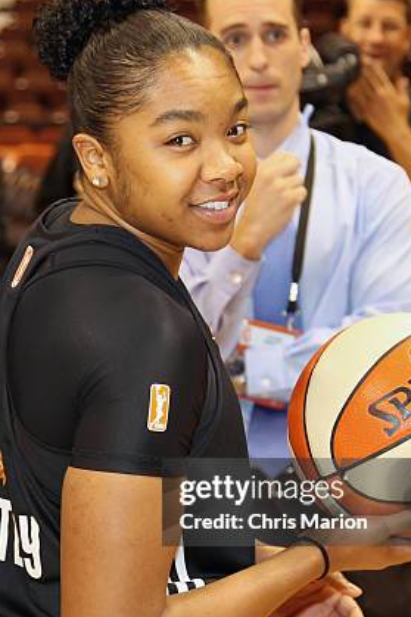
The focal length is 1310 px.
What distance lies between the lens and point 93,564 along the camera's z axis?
128 centimetres

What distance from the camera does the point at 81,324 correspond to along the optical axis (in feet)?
4.38

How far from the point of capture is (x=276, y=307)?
7.96 ft

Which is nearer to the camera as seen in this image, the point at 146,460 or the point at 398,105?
the point at 146,460

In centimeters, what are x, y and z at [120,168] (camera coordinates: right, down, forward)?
(-10, -16, 149)

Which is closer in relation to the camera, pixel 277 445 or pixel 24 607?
pixel 24 607

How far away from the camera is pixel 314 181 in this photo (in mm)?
2424

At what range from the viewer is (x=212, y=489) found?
1534 millimetres

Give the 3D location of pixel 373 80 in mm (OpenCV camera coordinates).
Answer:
(444, -604, 3490)

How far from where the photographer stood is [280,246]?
7.90ft

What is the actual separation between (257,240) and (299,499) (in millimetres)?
544

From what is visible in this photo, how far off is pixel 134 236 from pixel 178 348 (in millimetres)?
196

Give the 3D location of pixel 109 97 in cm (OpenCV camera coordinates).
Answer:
(-11, -24, 149)

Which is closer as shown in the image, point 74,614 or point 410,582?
point 74,614

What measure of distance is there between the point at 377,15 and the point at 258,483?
8.39 ft

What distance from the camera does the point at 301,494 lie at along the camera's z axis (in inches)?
70.6

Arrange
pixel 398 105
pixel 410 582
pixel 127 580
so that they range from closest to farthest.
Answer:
pixel 127 580 < pixel 410 582 < pixel 398 105

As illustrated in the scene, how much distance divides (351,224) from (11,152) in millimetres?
7742

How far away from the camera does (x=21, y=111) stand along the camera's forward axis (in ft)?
37.7

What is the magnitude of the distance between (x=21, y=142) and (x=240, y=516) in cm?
924

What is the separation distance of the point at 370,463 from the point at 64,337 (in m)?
0.48

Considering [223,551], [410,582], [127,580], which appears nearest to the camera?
[127,580]

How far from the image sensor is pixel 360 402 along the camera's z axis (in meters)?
1.70
